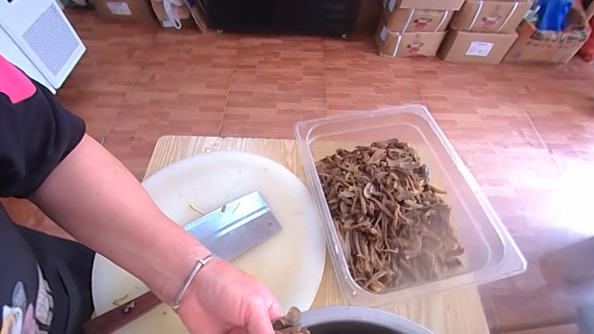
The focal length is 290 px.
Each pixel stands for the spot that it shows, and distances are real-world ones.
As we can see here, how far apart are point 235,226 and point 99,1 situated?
228.4cm

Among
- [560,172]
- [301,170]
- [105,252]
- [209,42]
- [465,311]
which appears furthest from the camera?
[209,42]

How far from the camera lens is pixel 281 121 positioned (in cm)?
166.4

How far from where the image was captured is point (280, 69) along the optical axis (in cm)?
190.7

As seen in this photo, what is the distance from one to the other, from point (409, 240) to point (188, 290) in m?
0.356

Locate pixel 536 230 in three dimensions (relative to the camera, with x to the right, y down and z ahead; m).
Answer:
(1.084, 0.286, 1.305)

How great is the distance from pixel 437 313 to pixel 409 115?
345mm

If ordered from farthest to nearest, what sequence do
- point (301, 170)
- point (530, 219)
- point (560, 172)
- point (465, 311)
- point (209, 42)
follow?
point (209, 42), point (560, 172), point (530, 219), point (301, 170), point (465, 311)

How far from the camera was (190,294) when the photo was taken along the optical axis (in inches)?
11.04

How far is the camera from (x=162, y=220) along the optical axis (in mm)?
309

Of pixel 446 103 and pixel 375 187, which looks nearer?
pixel 375 187

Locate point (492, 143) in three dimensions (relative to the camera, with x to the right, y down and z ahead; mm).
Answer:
(1046, -124, 1548)

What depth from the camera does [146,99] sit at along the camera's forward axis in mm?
1692

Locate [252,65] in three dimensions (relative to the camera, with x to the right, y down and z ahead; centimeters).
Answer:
(-30.0, -68.1, 192.8)

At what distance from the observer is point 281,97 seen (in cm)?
169.8

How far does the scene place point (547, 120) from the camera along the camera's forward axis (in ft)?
5.325

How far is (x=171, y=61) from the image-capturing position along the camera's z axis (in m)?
1.919

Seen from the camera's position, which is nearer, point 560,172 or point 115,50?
point 560,172

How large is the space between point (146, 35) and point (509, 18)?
96.75 inches

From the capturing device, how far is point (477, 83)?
180.6 cm

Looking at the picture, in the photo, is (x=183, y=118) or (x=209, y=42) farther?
(x=209, y=42)

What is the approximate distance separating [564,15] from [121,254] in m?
2.809

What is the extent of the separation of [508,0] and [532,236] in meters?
1.398
